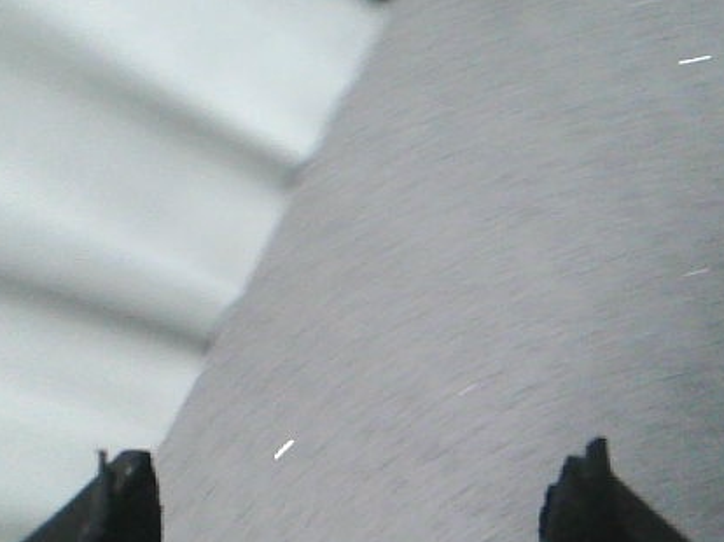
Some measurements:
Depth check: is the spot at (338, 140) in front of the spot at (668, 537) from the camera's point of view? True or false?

false

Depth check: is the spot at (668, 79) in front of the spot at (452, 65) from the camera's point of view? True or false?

true

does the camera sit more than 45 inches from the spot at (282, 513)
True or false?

false

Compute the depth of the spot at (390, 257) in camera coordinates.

20.9 inches

